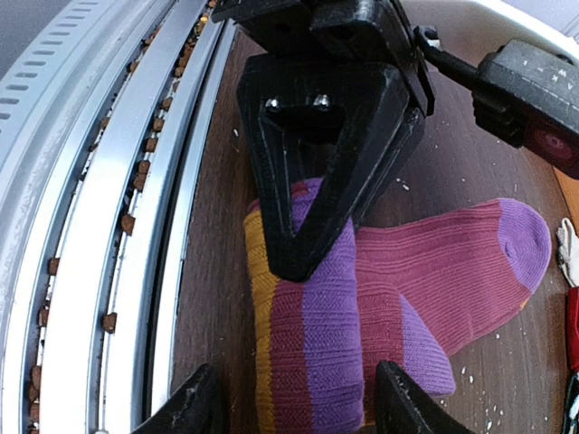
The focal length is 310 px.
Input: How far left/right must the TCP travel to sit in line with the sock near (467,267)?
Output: 9.9 cm to the right
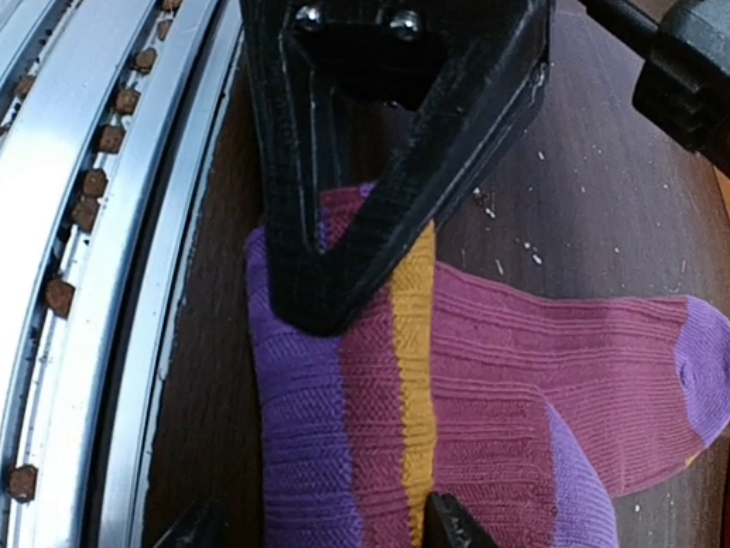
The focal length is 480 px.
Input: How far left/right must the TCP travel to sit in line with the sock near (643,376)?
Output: 13.0 cm to the right
